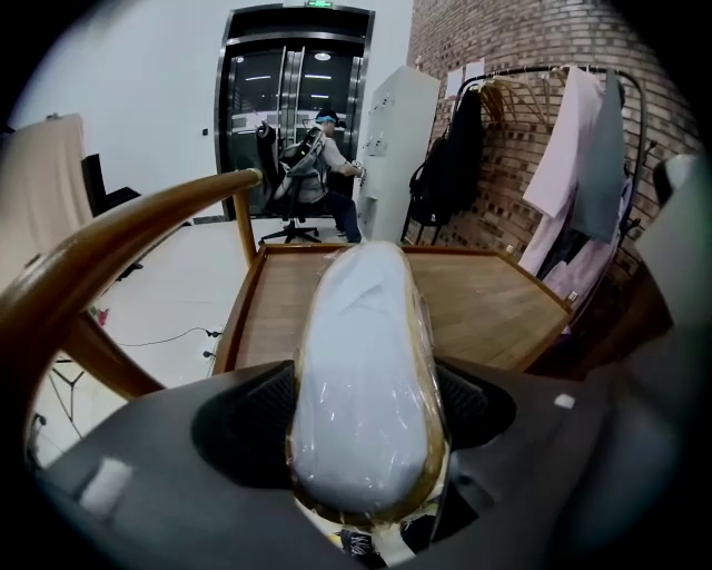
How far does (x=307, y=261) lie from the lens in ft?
0.910

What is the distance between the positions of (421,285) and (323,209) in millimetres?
1472

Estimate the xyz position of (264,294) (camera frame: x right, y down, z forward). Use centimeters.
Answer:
(-11.9, 1.9, 19.9)

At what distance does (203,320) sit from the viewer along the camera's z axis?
0.875 metres

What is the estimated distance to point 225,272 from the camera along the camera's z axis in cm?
127.8

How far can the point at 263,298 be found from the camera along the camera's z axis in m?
0.193

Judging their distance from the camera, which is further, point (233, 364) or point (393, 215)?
point (393, 215)

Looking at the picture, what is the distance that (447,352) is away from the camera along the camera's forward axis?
165 mm

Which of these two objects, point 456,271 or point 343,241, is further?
point 343,241

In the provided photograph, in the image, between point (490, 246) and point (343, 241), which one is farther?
point (343, 241)

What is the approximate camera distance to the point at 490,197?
2.864 feet

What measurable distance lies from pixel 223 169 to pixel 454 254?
2908mm

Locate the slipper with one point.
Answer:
(368, 333)

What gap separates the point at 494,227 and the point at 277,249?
1.222 m

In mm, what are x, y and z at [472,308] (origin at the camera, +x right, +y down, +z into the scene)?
(179, 46, 230)

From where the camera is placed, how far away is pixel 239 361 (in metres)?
0.128

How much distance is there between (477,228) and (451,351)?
47.60 inches

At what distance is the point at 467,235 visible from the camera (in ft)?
3.637
